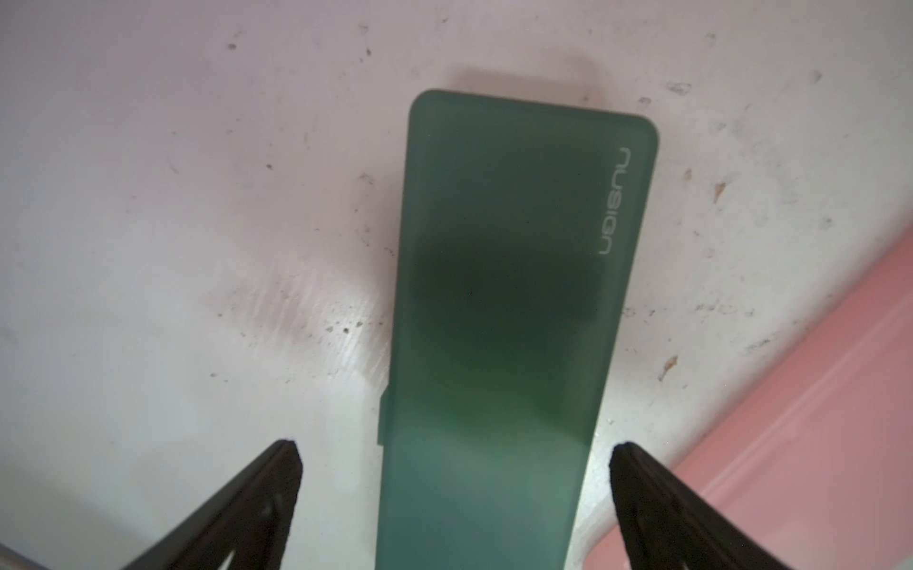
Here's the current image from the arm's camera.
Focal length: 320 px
> Would rotating the camera to the right push the pink case @ <803, 468> further from the centre of view?
no
> Sorting detections by x ascending, would the pink case @ <803, 468> come before or after an object sitting exactly at the image centre?
after
